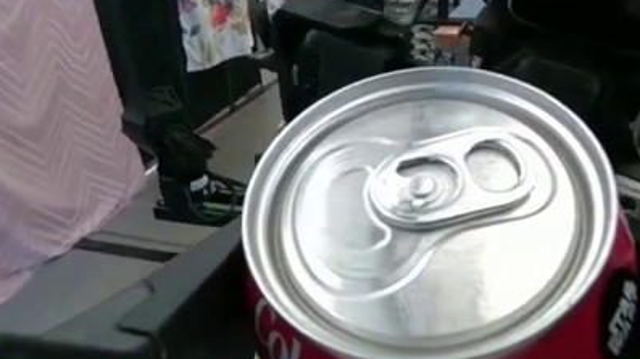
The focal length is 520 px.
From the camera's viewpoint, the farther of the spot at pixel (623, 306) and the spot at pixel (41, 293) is the spot at pixel (41, 293).
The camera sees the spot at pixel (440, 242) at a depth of 2.9 inches.
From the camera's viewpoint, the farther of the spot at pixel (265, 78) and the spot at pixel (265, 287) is the spot at pixel (265, 78).
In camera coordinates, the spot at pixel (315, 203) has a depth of 3.2 inches.
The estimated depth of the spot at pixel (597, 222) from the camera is 2.7 inches.
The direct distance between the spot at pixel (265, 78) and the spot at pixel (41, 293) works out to 90.3 inches.
